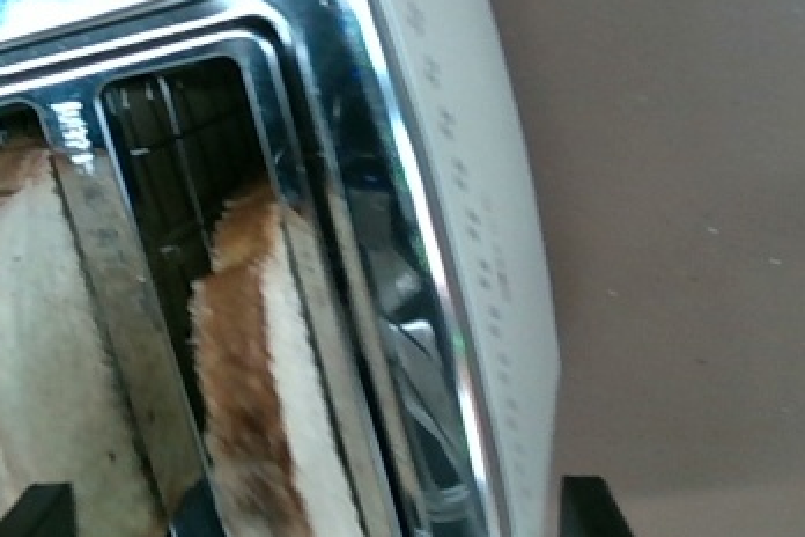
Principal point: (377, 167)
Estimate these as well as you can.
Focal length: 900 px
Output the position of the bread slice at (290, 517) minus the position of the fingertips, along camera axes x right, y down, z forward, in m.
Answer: [-0.007, 0.007, 0.013]
